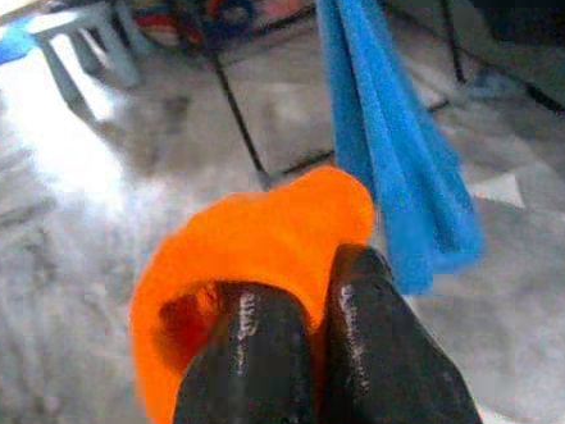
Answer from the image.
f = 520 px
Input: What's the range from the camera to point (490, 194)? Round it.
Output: Seen from the camera, point (490, 194) lies at a depth of 111cm.
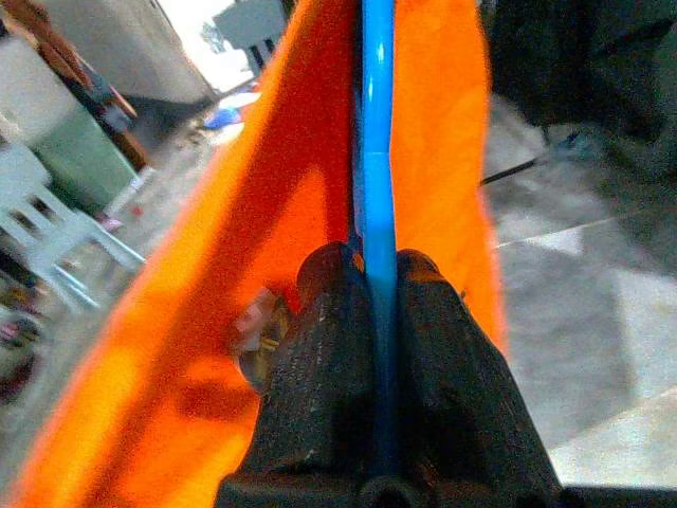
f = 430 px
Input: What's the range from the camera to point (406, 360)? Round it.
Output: Seen from the camera, point (406, 360) lies at a depth of 7cm.
